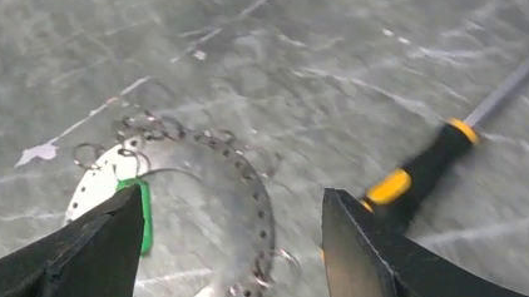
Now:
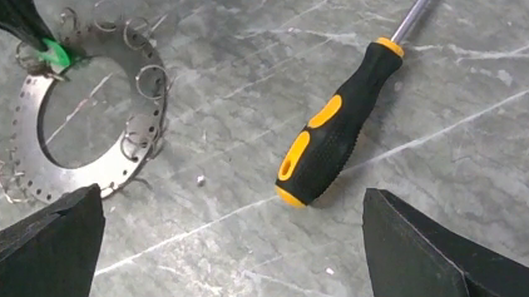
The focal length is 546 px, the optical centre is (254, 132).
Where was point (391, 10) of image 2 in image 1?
[466, 88]
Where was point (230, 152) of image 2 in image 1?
[270, 195]
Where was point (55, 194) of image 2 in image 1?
[74, 193]
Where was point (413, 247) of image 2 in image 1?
on the gripper
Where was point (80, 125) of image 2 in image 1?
[105, 125]
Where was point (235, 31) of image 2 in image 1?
[294, 67]
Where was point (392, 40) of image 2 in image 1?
[467, 124]
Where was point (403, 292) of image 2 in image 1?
on the gripper
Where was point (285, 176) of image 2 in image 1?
hidden
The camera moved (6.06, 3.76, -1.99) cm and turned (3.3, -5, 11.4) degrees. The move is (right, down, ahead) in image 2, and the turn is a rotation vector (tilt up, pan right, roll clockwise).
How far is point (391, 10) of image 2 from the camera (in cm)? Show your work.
Same point in image 1: (466, 88)
Lens distortion: small
Corrected for the turn = (466, 88) rotated by (-3.3, 5, -11.4) degrees = (511, 71)
Disparity in x = 511 - 391 = 120 px
Pixels from centre = 511 - 254 = 257 px
Depth = (focal length * move right - pixels from centre * move ahead) / disparity = (546 * 6.06 - 257 * (-1.99)) / 120 = (3308.76 - (-511.43)) / 120 = 3820.19 / 120 = 31.8 cm
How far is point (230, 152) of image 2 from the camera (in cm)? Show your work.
Same point in image 1: (270, 195)
Lens distortion: small
Corrected for the turn = (270, 195) rotated by (-3.3, 5, -11.4) degrees = (333, 218)
Disparity in x = 333 - 230 = 103 px
Pixels from centre = 333 - 254 = 79 px
Depth = (focal length * move right - pixels from centre * move ahead) / disparity = (546 * 6.06 - 79 * (-1.99)) / 103 = (3308.76 - (-157.21)) / 103 = 3465.97 / 103 = 33.7 cm
